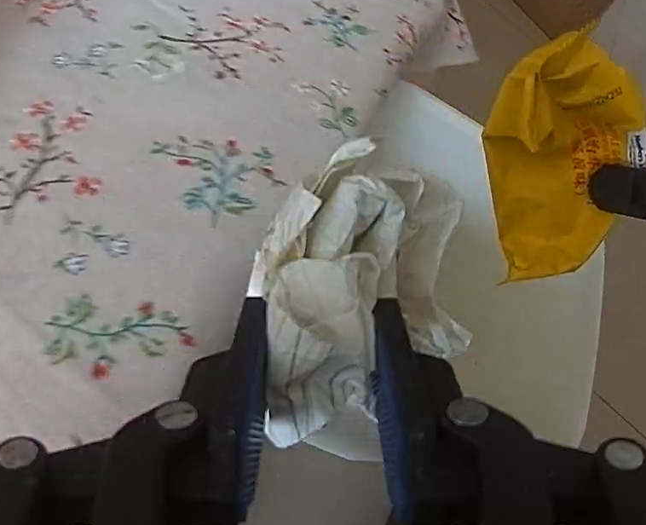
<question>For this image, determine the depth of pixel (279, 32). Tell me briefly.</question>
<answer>The camera is separated from pixel (279, 32) by 26.2 cm.</answer>
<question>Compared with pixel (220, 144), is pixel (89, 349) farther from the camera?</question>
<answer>No.</answer>
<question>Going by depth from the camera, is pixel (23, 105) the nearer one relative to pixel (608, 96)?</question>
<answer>No.</answer>
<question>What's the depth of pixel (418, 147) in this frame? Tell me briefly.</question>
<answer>The camera sees pixel (418, 147) at a depth of 38.0 cm.</answer>
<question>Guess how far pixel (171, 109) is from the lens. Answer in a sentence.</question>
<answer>As far as I can tell, pixel (171, 109) is 22.1 cm from the camera.</answer>
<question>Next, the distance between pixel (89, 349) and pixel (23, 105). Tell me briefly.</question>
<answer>The Euclidean distance from pixel (89, 349) to pixel (23, 105) measures 11.3 cm.</answer>
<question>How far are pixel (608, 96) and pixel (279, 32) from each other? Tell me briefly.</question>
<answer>The distance from pixel (608, 96) to pixel (279, 32) is 17.5 cm.</answer>
